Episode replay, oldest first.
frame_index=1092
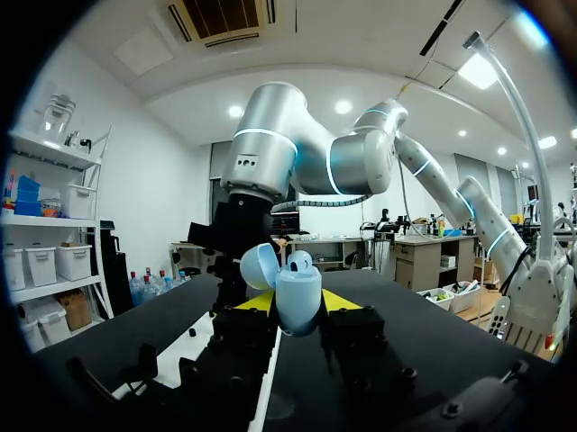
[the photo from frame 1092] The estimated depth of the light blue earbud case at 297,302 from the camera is 0.09 m.
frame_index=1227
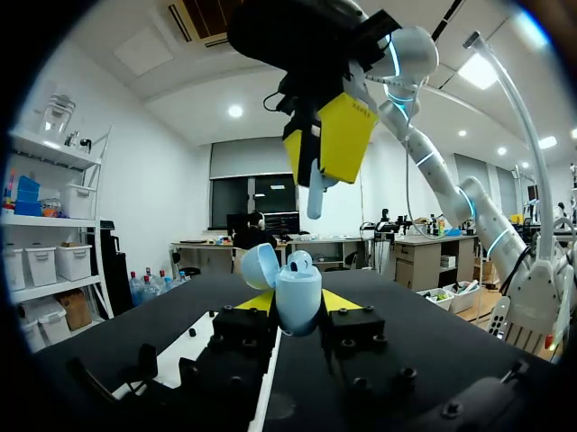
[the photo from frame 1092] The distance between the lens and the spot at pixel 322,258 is 2.66 m.
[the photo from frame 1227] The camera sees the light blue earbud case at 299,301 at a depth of 0.09 m.
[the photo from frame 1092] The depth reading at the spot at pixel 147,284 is 1.28 m.
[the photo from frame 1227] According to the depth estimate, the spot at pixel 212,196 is 3.17 m from the camera.
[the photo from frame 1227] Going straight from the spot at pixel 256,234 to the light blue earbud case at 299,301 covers 1.88 m.
